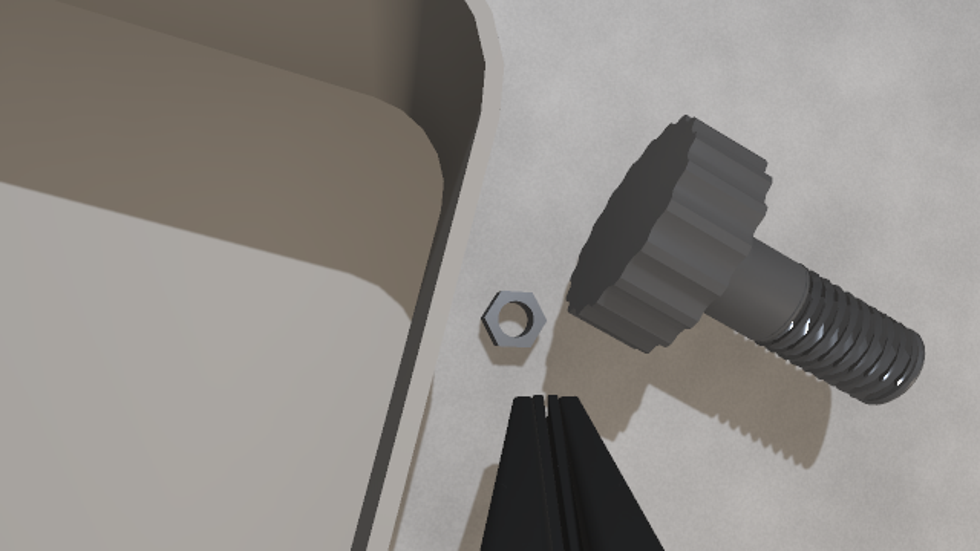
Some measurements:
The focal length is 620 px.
how do i move the hand so it points straight at the nut, left/right and up/down
Measure in cm.

left by 0.1 and up by 0.7

Seen from my wrist camera, is the bolt above or below my line, and how far? Measure in cm.

up by 3.4

As the gripper's camera sees it, which way, up or down, to aim at point (623,114)?

up

how far ahead of the gripper tips is the nut along its axis
Measure in cm. Number only.

2.7

